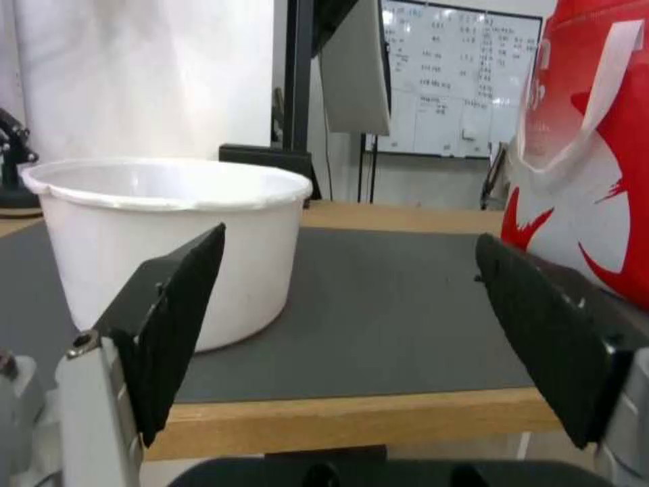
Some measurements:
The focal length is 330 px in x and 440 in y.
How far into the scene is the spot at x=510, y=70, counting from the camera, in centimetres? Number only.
303.9
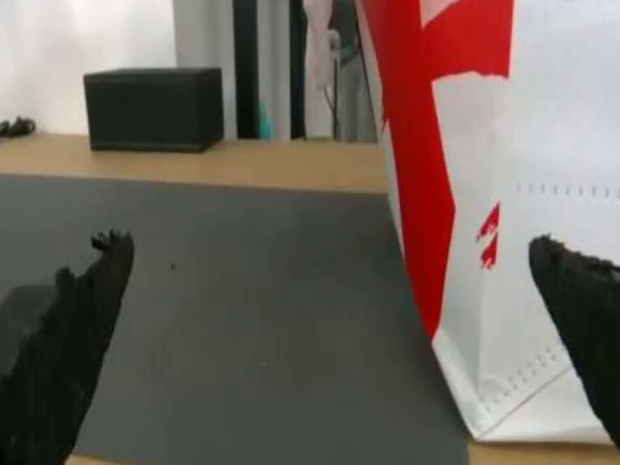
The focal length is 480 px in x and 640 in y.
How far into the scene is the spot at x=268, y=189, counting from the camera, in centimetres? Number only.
60.4
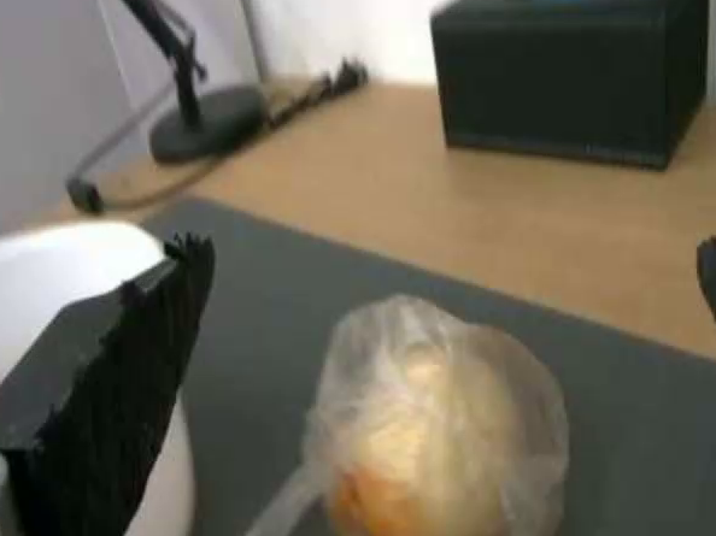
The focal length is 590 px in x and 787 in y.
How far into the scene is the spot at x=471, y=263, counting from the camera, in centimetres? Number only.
41.5
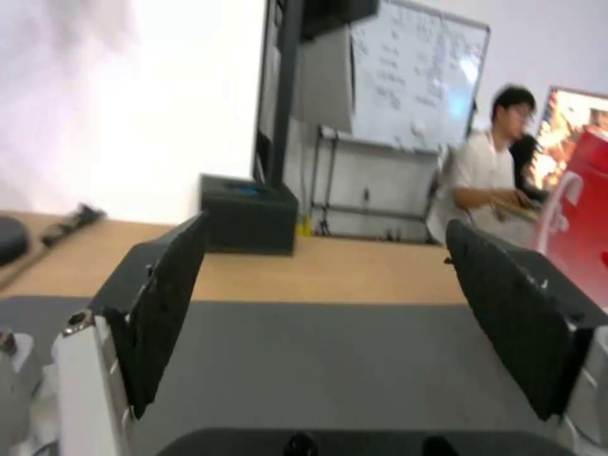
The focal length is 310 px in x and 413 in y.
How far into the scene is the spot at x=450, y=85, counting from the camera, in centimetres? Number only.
307.8
